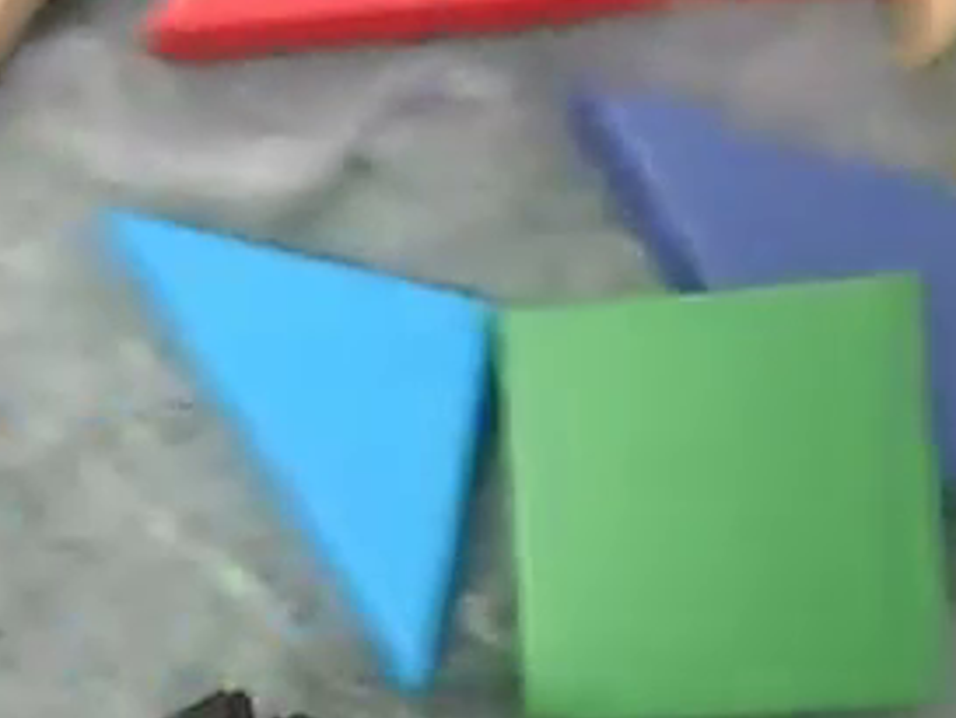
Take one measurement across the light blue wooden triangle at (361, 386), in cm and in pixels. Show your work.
Real size ≈ 2.4 cm
Edge pixels: (255, 457), (488, 302)
Apparent size = √((488 − 255)² + (457 − 302)²) = 280 px
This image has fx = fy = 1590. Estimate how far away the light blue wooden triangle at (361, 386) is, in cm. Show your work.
Depth = focal length × real size / apparent size = 1590 × 2.4 / 280 = 13.6 cm
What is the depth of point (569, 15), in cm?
14.5
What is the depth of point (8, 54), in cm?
14.0
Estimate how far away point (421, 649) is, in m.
0.13
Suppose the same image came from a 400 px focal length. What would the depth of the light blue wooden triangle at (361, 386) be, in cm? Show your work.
Depth = focal length × real size / apparent size = 400 × 2.4 / 280 = 3.4 cm
